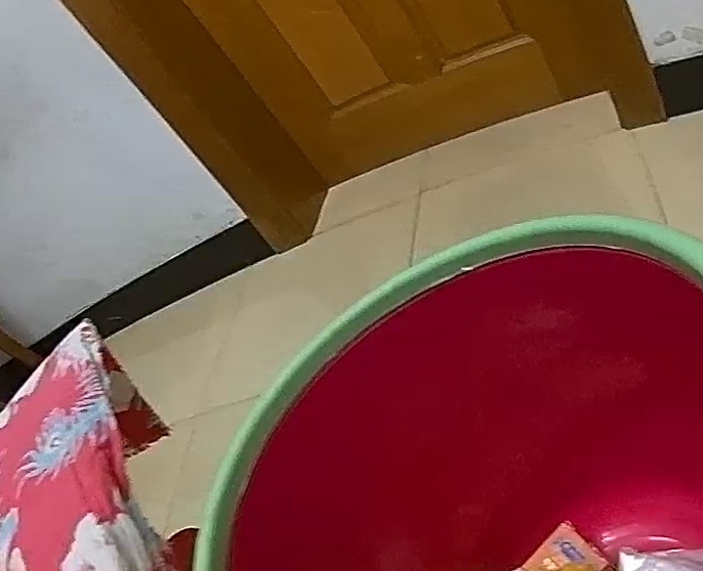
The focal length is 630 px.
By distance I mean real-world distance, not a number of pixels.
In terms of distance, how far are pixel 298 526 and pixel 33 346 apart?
204.6cm

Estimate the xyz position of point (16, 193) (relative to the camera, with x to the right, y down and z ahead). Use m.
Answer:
(-0.929, -0.307, 1.588)

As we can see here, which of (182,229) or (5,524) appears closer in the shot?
(5,524)

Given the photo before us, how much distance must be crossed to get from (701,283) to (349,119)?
1449mm

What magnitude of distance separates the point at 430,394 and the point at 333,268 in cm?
110.5

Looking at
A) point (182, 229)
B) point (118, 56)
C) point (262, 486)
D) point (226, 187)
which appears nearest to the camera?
point (262, 486)

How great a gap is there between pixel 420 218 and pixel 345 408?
109.3cm

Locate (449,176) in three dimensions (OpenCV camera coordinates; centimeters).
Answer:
(21.8, -25.7, 143.5)

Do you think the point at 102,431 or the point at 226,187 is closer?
the point at 102,431

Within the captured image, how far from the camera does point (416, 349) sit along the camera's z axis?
312 millimetres

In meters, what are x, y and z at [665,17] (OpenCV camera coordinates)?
(0.571, -0.559, 1.042)

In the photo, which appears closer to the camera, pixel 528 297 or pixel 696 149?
pixel 528 297

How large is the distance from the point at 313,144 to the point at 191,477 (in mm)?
892

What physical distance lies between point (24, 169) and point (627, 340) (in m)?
1.65

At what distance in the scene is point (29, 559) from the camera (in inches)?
11.33

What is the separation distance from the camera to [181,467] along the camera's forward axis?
124.2 cm

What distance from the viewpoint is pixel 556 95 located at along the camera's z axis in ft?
4.62

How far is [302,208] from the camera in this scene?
1.61 meters

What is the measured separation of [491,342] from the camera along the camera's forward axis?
30.7cm

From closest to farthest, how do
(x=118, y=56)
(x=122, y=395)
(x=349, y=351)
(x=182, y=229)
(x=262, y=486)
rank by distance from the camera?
(x=262, y=486), (x=349, y=351), (x=122, y=395), (x=118, y=56), (x=182, y=229)

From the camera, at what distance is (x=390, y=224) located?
1.42 metres

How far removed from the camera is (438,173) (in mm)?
1472

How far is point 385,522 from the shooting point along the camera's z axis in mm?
327
